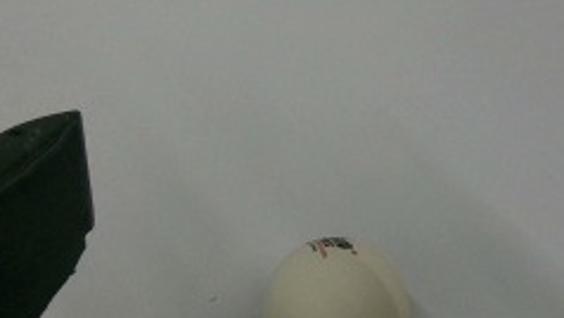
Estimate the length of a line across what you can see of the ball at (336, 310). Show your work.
True size ≈ 3.8 cm
Edge pixels: (264, 310), (411, 310)
Size in the image = 411 - 264 = 147 px
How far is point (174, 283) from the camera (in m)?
0.157
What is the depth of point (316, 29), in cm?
22.9
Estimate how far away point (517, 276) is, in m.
0.168
